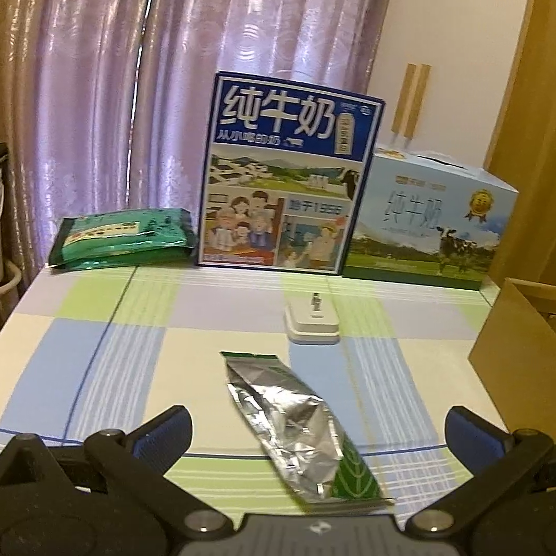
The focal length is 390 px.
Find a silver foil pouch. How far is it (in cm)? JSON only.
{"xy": [297, 429], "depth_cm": 31.3}
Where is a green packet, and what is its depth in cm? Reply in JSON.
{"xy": [153, 234], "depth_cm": 50.3}
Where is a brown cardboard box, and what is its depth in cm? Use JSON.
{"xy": [555, 356], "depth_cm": 33.8}
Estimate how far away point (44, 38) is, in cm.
84.5
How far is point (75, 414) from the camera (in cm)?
30.3
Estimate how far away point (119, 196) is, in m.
1.29
